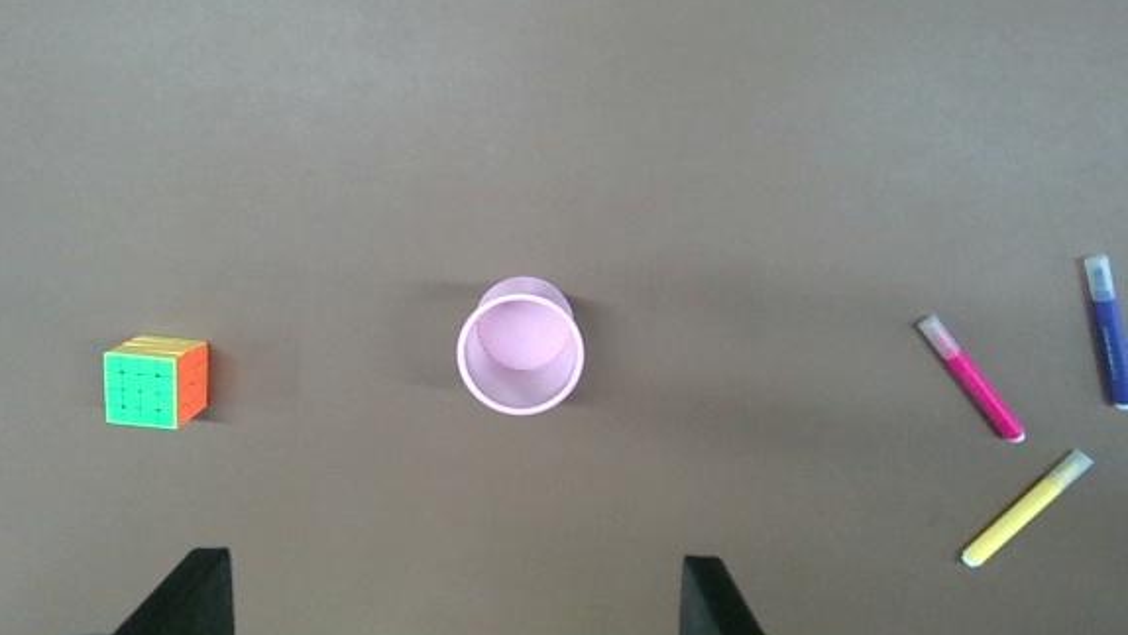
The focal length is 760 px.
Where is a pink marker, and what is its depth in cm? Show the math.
Location: (991, 404)
Opposite edges: (924, 318), (1019, 440)
Apparent span = √((1019 - 924)² + (440 - 318)²) = 155 px
Actual span ≈ 13.2 cm
Distance = focal length × actual span / apparent span = 760 × 13.2 / 155 = 64.7 cm
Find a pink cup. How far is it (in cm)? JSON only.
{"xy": [519, 350], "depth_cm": 63.0}
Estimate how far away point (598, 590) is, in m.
0.679
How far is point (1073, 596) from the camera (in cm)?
65.6
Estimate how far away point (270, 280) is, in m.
0.639
